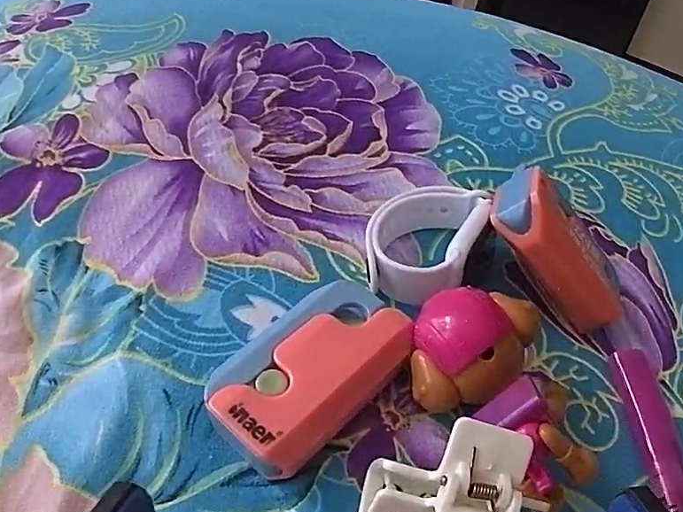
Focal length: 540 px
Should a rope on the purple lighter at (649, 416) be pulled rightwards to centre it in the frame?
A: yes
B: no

B

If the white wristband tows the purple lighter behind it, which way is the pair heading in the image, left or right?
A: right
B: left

B

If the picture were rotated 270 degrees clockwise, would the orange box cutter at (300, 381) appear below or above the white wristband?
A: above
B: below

B

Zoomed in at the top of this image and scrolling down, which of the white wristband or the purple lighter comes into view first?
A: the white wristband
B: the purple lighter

A

